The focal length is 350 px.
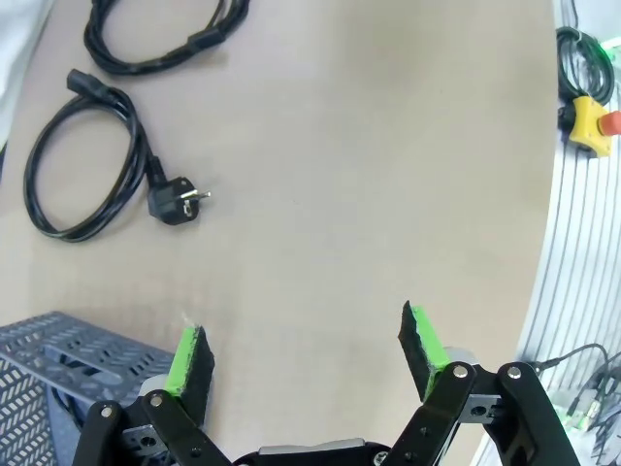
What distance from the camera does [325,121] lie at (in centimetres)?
29.5

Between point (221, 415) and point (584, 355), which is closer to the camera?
point (221, 415)

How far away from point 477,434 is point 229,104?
43.3 cm

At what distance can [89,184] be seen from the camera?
0.958 feet

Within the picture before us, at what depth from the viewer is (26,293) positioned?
0.978 ft

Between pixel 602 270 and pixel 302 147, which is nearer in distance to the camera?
pixel 302 147

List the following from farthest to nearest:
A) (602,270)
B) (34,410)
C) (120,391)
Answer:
1. (602,270)
2. (34,410)
3. (120,391)

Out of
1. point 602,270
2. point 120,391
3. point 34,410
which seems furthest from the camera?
point 602,270

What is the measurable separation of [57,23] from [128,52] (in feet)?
0.422

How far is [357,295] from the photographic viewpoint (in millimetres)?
308

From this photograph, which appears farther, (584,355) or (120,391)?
(584,355)

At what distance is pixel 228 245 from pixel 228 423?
182mm

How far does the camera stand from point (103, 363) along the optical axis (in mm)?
237

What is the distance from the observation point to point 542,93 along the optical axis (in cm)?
29.9

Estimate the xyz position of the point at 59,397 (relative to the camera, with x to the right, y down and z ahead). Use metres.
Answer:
(-0.277, 0.175, 0.289)

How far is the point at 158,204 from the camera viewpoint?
26.9cm

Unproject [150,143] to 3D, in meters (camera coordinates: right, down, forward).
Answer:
(-0.147, -0.087, 0.291)

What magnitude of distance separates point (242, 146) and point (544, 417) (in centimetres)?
28.6

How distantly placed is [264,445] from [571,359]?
53.3 centimetres

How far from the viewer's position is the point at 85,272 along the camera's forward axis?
0.980ft

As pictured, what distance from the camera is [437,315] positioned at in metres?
0.313

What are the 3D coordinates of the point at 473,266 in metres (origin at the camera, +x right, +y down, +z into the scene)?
(0.155, 0.027, 0.310)

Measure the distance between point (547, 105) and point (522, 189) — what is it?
105 millimetres
